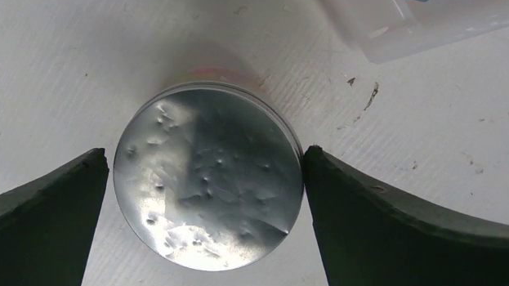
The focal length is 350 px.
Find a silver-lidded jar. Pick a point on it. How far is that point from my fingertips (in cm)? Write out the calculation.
Where the fingertips would meet: pixel (203, 154), depth ≈ 14.9 cm
Silver-lidded jar: pixel (207, 177), depth ≈ 15.0 cm
Forward = object depth - fingertip depth = 15.0 - 14.9 = 0.1 cm
Right of the fingertips ≈ 0.2 cm
Down from the fingertips ≈ 1.0 cm
Total distance = sqrt(forward^2 + right^2 + down^2) = sqrt(0.1^2 + 0.2^2 + 1.0^2) = 1.0 cm
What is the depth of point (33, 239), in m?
0.087
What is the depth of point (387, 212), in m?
0.080
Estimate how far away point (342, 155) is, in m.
0.222
